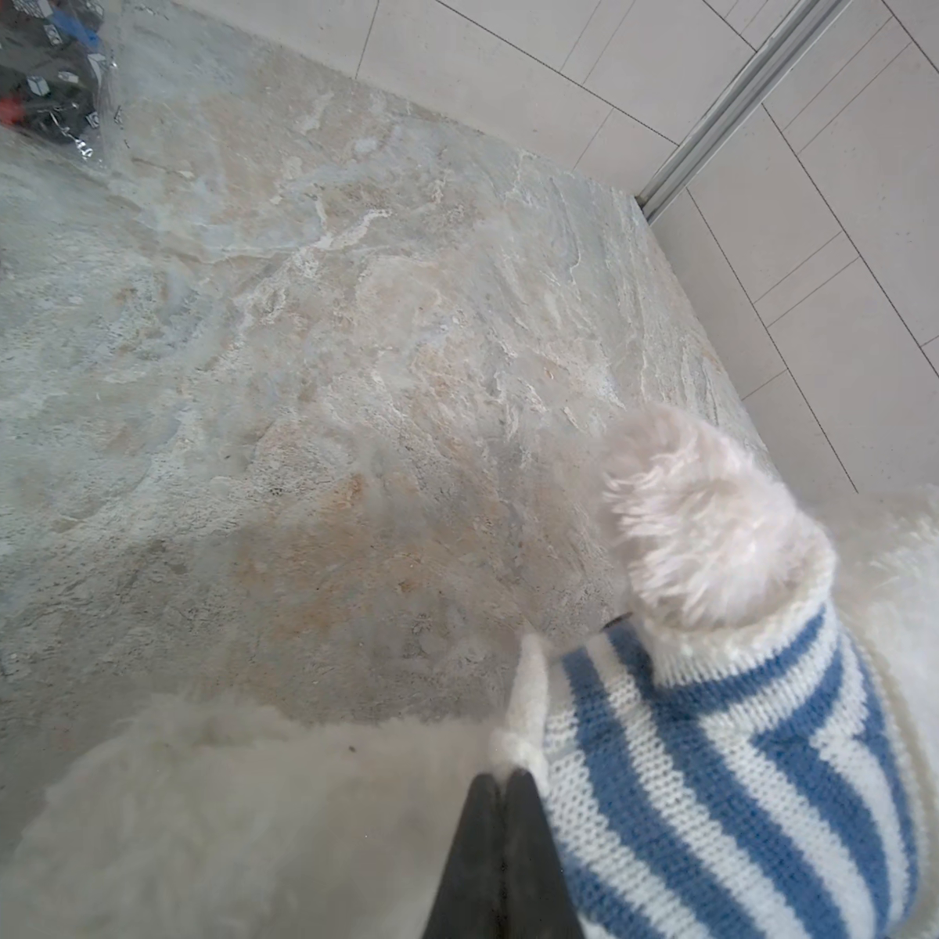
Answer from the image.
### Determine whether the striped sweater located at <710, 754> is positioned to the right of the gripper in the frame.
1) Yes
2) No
1)

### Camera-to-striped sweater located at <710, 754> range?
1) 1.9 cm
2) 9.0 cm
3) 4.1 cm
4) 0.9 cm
2)

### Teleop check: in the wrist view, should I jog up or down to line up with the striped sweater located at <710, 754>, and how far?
up by 1.1 cm

